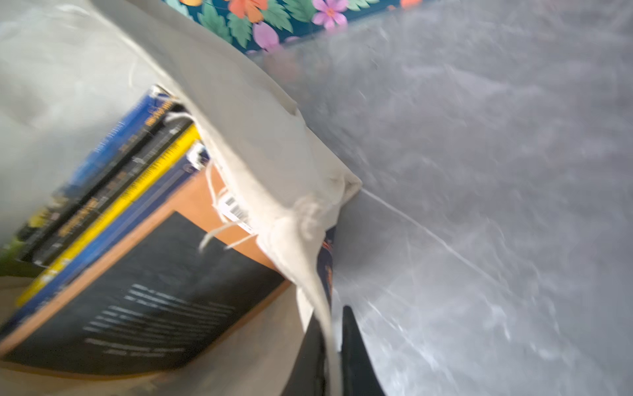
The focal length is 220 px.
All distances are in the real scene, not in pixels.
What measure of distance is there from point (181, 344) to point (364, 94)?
0.344 meters

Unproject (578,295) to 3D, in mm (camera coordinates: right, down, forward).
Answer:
(220, 84, 194)

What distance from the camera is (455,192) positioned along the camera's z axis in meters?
0.244

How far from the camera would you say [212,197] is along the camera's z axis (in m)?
0.140

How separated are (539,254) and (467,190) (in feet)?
0.266

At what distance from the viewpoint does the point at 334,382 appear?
2.37 inches

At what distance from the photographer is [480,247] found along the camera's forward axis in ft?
0.731

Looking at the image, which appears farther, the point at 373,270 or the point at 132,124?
the point at 373,270

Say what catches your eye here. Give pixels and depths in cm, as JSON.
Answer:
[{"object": "brown-and-black cover", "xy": [143, 280], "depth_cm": 14.8}]

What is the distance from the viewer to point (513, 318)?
7.89 inches

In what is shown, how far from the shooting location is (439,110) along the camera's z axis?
0.907 feet

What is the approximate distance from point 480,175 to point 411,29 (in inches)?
8.99

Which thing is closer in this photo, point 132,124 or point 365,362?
point 365,362

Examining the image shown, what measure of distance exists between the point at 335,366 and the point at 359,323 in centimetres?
18.7

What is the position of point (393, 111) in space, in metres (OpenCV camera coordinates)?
(0.088, -0.101, 0.294)

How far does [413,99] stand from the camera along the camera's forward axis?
291 mm

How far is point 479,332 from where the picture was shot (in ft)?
0.669

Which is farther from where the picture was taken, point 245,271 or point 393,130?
point 393,130
